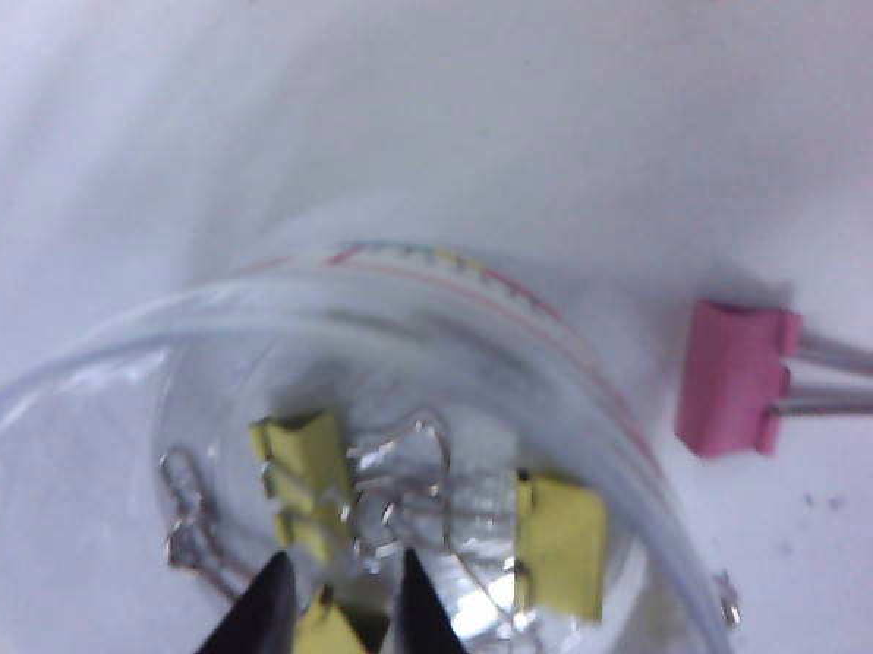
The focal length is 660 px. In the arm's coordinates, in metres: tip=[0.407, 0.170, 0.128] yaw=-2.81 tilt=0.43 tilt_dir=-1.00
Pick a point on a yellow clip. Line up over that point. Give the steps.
Yellow clip: pixel (561, 523)
Spot straight below the gripper: (389, 464)
Gap right in the picture ≈ 0.033 m
Gap up in the picture ≈ -0.006 m
Picture right, in the arm's axes = (cos(yaw), sin(yaw)) = (cos(-2.81), sin(-2.81)) = (-0.946, -0.326)
Picture up, in the arm's axes = (-sin(yaw), cos(yaw)) = (0.326, -0.946)
Move = gap right × picture right + gap up × picture up = 0.033 × (-0.946, -0.326) + (-0.006) × (0.326, -0.946) = (-0.033, -0.005) m
Target = tip + move = (0.407, 0.170) + (-0.033, -0.005) = (0.374, 0.165) m
Distance to move = √((-0.033)² + (-0.005)²) = 0.033 m
Already lined up (within 0.02 m)? 0.033 ≥ 0.02, so no
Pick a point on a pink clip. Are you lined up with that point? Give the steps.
Pink clip: pixel (734, 382)
Spot straight below the gripper: (389, 464)
Gap right in the picture ≈ 0.059 m
Gap up in the picture ≈ 0.022 m
Picture right, in the arm's axes = (cos(yaw), sin(yaw)) = (cos(-2.81), sin(-2.81)) = (-0.946, -0.326)
Picture up, in the arm's axes = (-sin(yaw), cos(yaw)) = (0.326, -0.946)
Move = gap right × picture right + gap up × picture up = 0.059 × (-0.946, -0.326) + 0.022 × (0.326, -0.946) = (-0.049, -0.040) m
Target = tip + move = (0.407, 0.170) + (-0.049, -0.040) = (0.358, 0.130) m
Distance to move = √((-0.049)² + (-0.040)²) = 0.063 m
Lined up (within 0.02 m)? 0.063 ≥ 0.02, so no
